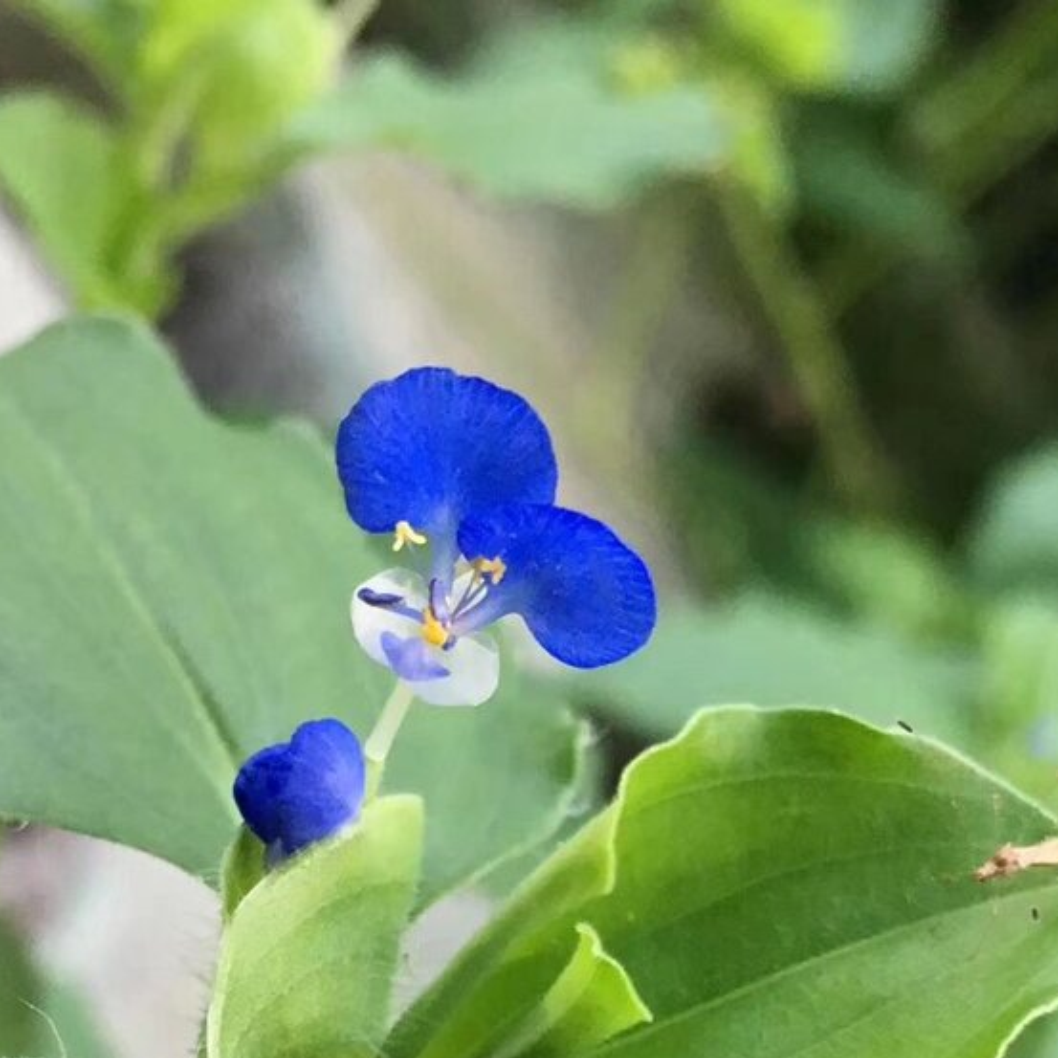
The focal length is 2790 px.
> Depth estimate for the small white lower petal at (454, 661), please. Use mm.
143 mm
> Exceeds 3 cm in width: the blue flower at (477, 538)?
no
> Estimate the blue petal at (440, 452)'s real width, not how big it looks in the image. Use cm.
1.1 cm
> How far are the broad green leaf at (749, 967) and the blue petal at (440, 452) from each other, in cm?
3.3 cm
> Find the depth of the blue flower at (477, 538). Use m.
0.141 m
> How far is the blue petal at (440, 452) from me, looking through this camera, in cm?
13.9 cm
